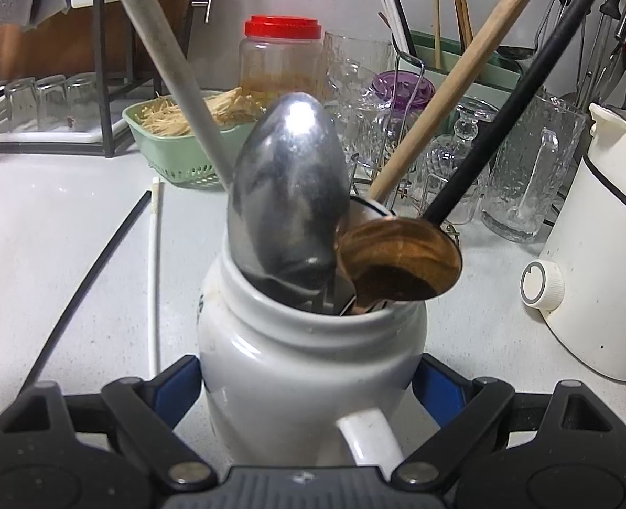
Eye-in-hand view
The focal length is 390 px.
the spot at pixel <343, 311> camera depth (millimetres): 98
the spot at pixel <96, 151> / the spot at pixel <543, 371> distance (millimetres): 525
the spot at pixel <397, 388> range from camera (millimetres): 106
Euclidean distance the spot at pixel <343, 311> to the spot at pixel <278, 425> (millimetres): 39
